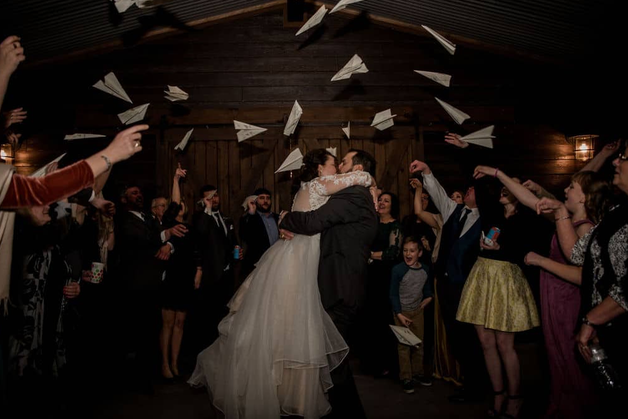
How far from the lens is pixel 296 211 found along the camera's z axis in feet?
10.3

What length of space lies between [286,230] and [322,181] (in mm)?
392

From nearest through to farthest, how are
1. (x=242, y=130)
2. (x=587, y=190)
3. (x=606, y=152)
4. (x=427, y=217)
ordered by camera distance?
(x=587, y=190), (x=606, y=152), (x=427, y=217), (x=242, y=130)

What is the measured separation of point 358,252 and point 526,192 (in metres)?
1.08

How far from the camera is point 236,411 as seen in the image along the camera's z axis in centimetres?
272

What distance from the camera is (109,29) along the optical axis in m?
6.57

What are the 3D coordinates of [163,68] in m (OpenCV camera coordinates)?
(-2.15, -2.02, 7.11)

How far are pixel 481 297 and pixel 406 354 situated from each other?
106cm

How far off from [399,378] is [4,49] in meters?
3.89

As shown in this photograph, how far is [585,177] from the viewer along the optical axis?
111 inches

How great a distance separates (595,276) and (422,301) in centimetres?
234

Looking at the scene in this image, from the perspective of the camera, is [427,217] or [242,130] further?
[242,130]

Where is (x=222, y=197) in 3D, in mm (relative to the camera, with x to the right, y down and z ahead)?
(-1249, -158, 6807)

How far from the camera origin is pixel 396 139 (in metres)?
6.97

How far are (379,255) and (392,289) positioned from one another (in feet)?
1.18

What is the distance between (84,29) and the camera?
634 cm

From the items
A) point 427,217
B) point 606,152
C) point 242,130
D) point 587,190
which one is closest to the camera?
point 587,190

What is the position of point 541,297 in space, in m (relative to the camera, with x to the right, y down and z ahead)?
(1.40, 0.54, 3.07)

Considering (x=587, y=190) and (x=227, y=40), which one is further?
(x=227, y=40)

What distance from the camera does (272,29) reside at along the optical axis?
724cm

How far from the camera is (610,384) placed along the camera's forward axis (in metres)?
1.98

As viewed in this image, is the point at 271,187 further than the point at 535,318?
Yes

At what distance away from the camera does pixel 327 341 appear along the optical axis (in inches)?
112
